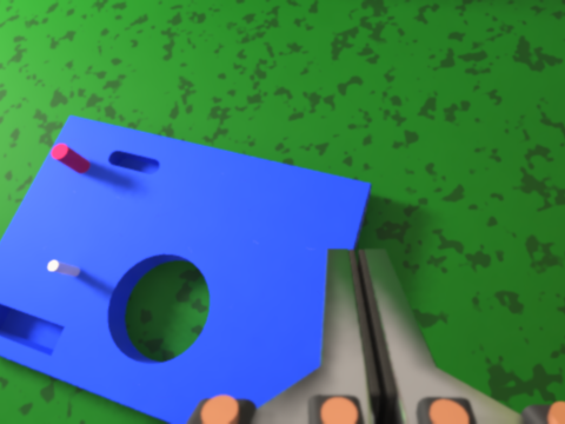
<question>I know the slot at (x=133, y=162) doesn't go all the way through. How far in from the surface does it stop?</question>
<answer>0.8 cm</answer>
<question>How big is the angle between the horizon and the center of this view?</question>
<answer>68°</answer>
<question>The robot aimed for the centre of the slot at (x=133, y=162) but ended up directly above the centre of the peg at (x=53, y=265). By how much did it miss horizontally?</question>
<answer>5.7 cm</answer>
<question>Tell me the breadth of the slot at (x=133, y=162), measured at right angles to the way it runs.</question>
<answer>0.8 cm</answer>
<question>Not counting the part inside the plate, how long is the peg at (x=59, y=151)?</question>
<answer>1.6 cm</answer>
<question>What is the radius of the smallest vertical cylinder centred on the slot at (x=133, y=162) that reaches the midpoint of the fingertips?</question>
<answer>12.6 cm</answer>
